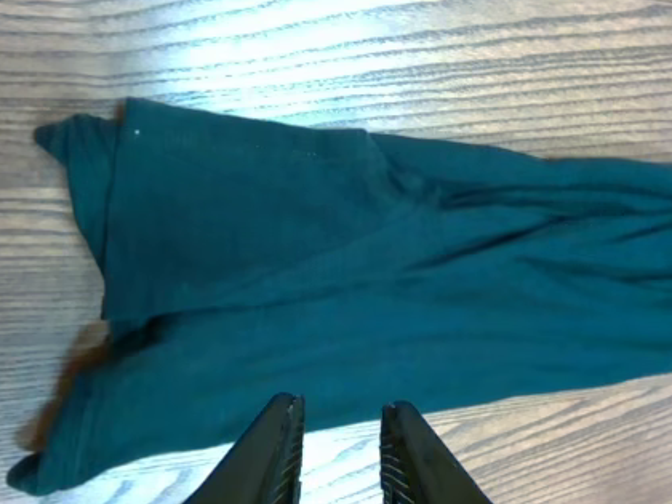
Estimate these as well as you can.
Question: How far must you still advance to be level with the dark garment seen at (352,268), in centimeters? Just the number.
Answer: 17.6

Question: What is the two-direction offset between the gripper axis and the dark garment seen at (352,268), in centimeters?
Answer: 0.4 to the right, then 6.8 down

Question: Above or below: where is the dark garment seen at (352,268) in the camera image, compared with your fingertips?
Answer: above

